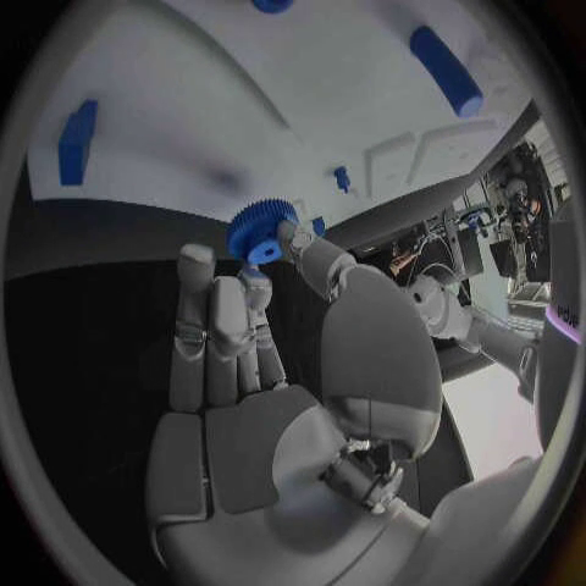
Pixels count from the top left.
**Which of the two, the spot at pixel column 364, row 210 or the spot at pixel column 346, row 172, is further from the camera?**
The spot at pixel column 364, row 210.

**Which of the two, the spot at pixel column 409, row 209 or the spot at pixel column 149, row 233, is further from the camera?**
The spot at pixel column 409, row 209.

**Which of the two, the spot at pixel column 225, row 164 or the spot at pixel column 360, row 215, is further from the camera?**
The spot at pixel column 360, row 215.

